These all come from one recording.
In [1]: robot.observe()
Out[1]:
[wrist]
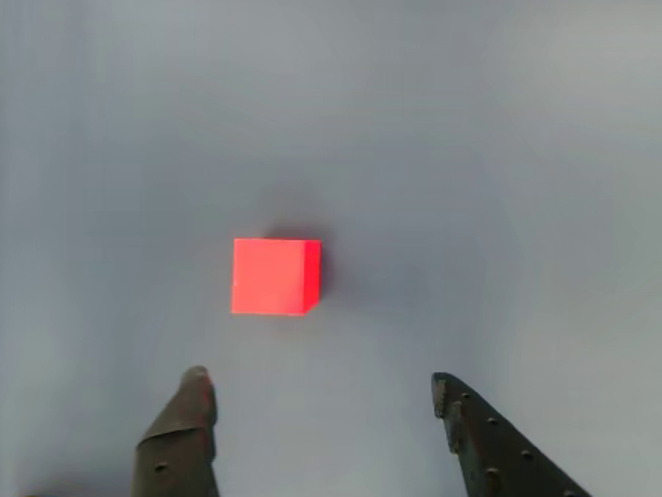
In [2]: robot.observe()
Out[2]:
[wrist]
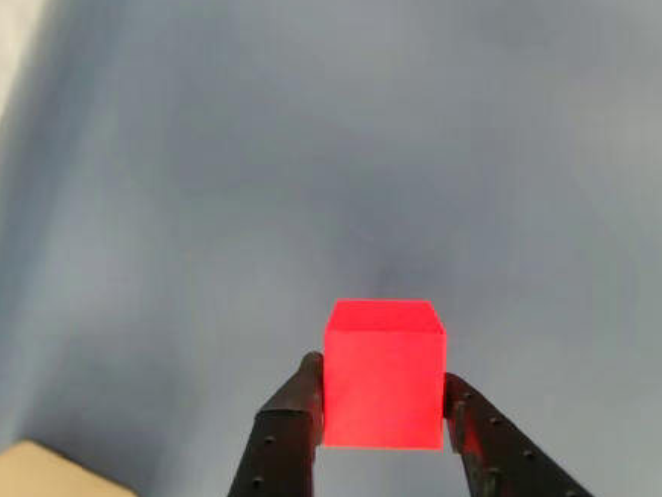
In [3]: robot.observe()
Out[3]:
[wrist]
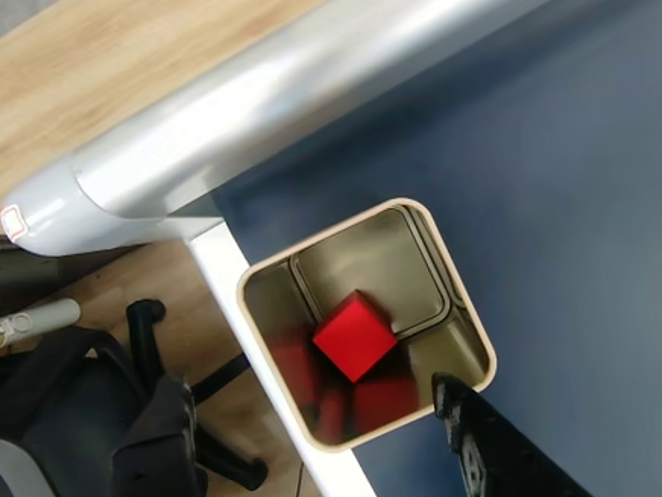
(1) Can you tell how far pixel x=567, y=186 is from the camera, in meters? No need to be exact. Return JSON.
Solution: {"estimate_m": 0.18}
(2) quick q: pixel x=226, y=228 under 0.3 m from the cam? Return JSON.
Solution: {"estimate": true}
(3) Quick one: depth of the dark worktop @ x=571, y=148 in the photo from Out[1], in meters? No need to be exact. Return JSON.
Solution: {"estimate_m": 0.15}
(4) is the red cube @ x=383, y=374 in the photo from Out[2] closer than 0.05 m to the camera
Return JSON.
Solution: {"estimate": false}
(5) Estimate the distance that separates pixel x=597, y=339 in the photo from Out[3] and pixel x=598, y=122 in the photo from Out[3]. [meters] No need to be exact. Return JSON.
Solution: {"estimate_m": 0.12}
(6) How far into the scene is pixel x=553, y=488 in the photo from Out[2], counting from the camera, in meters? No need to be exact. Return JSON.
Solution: {"estimate_m": 0.07}
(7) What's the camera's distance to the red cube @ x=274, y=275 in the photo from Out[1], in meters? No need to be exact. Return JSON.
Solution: {"estimate_m": 0.15}
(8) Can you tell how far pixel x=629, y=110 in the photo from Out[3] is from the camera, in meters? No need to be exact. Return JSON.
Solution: {"estimate_m": 0.17}
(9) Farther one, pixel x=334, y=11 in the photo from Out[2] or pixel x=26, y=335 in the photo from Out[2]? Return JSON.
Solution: {"estimate": "pixel x=26, y=335 in the photo from Out[2]"}
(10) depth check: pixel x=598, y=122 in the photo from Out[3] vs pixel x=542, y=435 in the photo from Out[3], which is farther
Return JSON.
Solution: {"estimate": "pixel x=542, y=435 in the photo from Out[3]"}
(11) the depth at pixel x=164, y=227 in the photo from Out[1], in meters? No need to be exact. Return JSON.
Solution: {"estimate_m": 0.18}
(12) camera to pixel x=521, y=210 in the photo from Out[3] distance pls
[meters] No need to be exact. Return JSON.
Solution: {"estimate_m": 0.18}
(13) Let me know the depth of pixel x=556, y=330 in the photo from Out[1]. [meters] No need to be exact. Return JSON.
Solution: {"estimate_m": 0.16}
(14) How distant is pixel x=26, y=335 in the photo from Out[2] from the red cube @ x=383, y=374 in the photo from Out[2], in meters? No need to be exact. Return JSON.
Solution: {"estimate_m": 0.16}
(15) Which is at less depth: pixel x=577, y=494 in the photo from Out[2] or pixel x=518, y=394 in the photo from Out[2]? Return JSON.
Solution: {"estimate": "pixel x=577, y=494 in the photo from Out[2]"}
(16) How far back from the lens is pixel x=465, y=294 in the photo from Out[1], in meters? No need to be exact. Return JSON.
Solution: {"estimate_m": 0.16}
